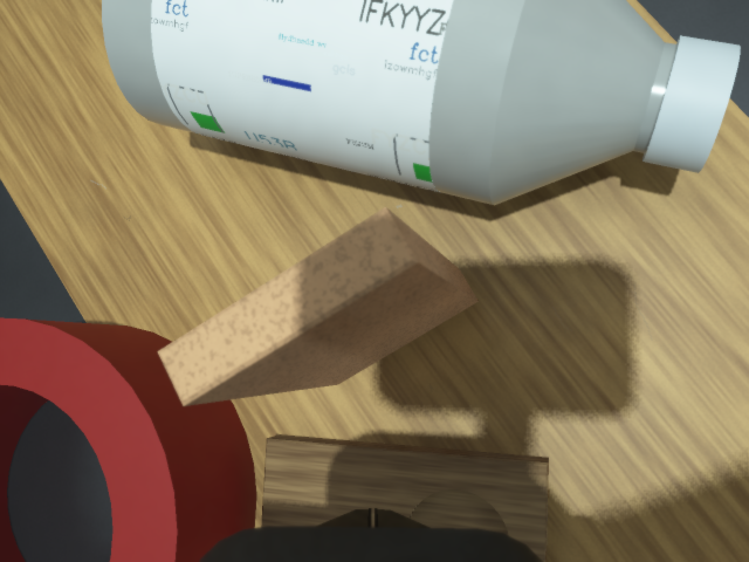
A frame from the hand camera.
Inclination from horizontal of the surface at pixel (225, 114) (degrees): 65 degrees
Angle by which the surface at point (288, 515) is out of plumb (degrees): 90 degrees
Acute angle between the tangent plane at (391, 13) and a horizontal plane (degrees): 5 degrees
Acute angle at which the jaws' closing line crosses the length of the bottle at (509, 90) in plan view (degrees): 16 degrees
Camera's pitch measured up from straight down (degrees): 16 degrees
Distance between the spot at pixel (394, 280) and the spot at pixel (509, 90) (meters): 0.05 m
